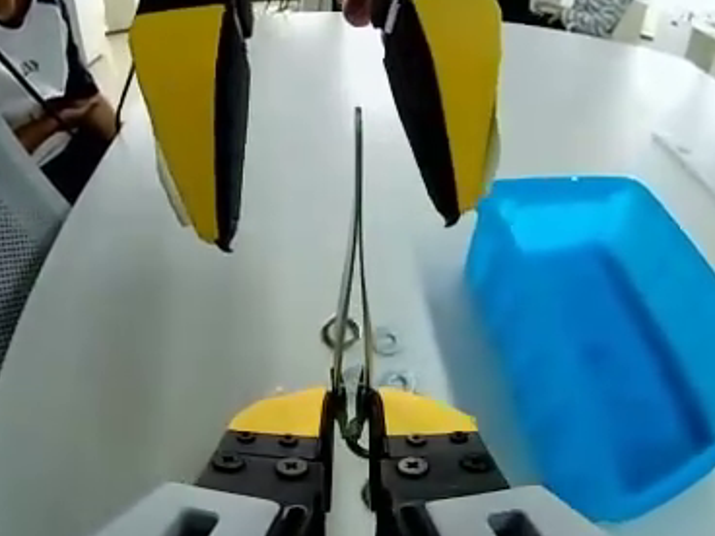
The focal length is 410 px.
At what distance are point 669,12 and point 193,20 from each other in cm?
351.4

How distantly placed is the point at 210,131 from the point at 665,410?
0.753 ft

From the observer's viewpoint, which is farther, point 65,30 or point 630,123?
point 65,30

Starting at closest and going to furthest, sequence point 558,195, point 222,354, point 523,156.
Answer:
point 222,354 < point 558,195 < point 523,156

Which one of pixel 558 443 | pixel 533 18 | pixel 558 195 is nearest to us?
pixel 558 443

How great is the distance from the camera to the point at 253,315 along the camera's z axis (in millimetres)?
202

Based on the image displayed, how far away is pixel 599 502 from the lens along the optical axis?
0.101 m

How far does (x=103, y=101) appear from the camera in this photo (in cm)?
67.4

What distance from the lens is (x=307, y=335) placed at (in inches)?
7.73

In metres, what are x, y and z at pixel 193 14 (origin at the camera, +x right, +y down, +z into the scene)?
(-0.033, -0.049, 0.065)

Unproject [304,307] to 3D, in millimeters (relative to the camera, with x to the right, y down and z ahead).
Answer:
(-27, 20, 207)

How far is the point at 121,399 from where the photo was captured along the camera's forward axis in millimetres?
162

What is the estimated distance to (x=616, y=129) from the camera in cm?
36.9

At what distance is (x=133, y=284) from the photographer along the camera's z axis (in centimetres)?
20.8

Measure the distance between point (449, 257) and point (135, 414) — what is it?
186mm

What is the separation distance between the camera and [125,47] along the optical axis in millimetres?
2717

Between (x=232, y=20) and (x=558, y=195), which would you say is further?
(x=558, y=195)

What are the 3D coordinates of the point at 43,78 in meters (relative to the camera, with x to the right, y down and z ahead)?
(-0.563, -0.310, 0.513)

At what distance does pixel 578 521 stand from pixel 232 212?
8.5cm

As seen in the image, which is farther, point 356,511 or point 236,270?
point 236,270

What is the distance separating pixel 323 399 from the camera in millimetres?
108

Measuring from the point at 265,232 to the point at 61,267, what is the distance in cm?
13.7

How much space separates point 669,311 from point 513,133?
0.223m
